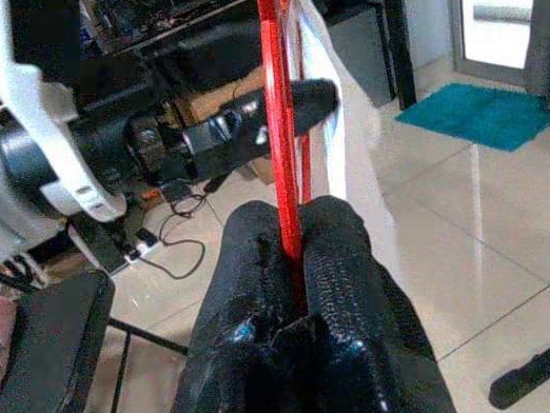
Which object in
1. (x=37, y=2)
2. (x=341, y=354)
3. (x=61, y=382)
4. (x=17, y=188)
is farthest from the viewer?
(x=61, y=382)

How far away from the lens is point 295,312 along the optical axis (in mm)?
68

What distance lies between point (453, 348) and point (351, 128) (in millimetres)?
917

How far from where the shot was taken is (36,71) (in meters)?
0.138

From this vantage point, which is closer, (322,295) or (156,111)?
(322,295)

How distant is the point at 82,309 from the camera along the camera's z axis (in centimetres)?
98.6

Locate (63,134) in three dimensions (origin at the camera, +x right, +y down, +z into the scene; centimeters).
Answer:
(-7.9, -2.7, 15.7)

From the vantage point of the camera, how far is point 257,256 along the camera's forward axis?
2.82 inches

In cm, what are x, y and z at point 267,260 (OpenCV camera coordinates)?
(-0.1, 0.9, 7.1)

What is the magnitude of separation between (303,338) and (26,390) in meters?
1.016

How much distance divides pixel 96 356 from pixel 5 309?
271mm

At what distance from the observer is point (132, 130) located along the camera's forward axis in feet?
0.562

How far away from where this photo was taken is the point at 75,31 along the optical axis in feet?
0.466

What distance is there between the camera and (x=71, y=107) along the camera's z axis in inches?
6.44

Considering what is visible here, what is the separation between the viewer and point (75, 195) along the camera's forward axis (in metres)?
0.175

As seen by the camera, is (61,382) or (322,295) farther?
(61,382)

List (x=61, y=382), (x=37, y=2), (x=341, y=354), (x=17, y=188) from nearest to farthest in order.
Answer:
(x=341, y=354), (x=37, y=2), (x=17, y=188), (x=61, y=382)

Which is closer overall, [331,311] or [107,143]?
[331,311]

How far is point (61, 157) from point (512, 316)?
42.00 inches

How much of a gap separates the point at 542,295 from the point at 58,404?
1072mm

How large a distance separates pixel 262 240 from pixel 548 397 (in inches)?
39.93

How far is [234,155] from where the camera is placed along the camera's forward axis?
182 millimetres

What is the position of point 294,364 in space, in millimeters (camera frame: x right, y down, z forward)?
(3, 22, 61)
